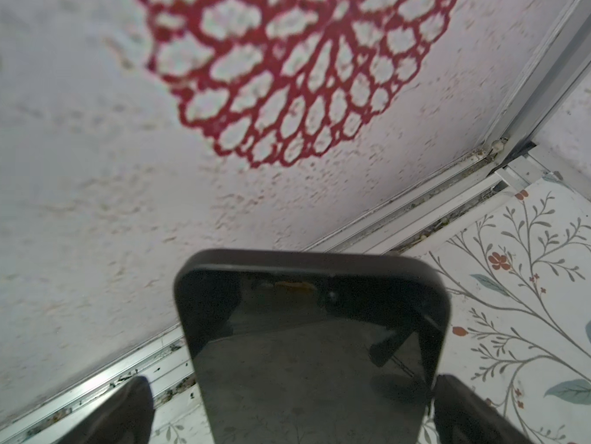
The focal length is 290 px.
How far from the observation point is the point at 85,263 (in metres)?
0.165

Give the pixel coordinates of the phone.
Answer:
[309,350]

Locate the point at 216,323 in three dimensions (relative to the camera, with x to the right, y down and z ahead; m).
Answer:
(-0.021, 0.025, 0.077)

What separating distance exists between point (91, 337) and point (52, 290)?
71mm

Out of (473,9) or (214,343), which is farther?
(473,9)

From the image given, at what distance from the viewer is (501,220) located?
255mm

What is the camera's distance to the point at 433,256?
0.796ft

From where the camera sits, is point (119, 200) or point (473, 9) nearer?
point (119, 200)

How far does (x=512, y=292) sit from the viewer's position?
22.6 cm

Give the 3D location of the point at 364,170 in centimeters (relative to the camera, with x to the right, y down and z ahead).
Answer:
(5.9, -4.1, 25.0)

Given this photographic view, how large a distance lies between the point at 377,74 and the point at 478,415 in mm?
163

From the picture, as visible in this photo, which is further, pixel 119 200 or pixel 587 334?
pixel 587 334

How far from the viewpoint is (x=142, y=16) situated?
0.098 meters

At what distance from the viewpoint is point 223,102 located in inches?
5.35

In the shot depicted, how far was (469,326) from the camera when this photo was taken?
21.6cm

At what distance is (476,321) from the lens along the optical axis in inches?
8.53

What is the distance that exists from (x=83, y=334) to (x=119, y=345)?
42 mm

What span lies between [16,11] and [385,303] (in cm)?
12.5
